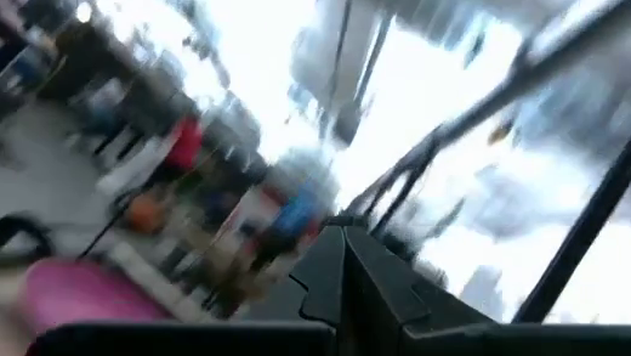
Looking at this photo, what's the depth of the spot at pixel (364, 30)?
about 348.5 cm
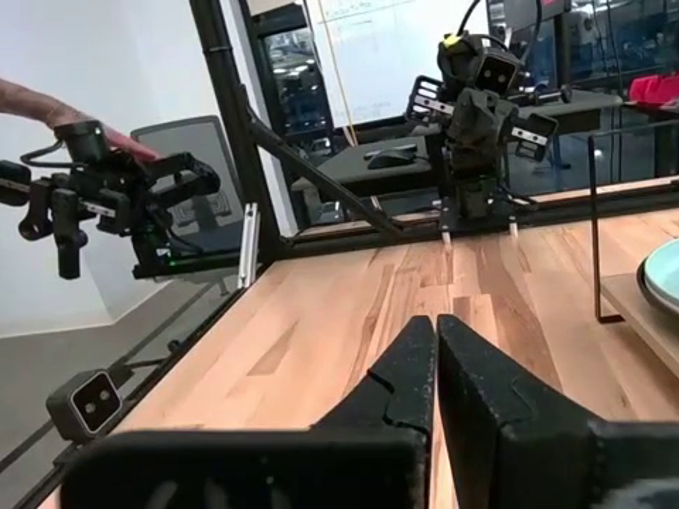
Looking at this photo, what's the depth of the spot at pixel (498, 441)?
about 5.8 cm
